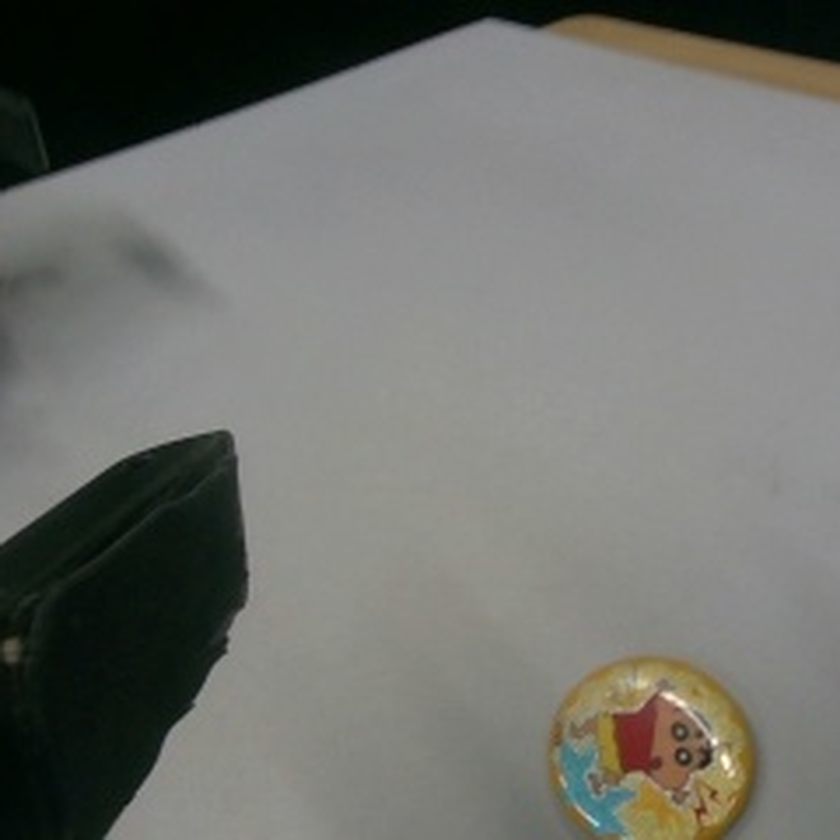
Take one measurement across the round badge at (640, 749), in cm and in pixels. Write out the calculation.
True span: about 4.3 cm
Edges: (551, 749), (750, 749)
Apparent span = 750 - 551 = 199 px
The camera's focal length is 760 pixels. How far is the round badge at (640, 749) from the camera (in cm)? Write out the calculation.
Depth = focal length * true span / apparent span = 760 * 4.3 / 199 = 16.4 cm
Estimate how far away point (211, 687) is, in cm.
19.5
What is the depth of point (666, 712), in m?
0.17
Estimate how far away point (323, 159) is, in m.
0.44
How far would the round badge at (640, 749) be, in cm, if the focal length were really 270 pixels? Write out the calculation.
Depth = focal length * true span / apparent span = 270 * 4.3 / 199 = 5.8 cm
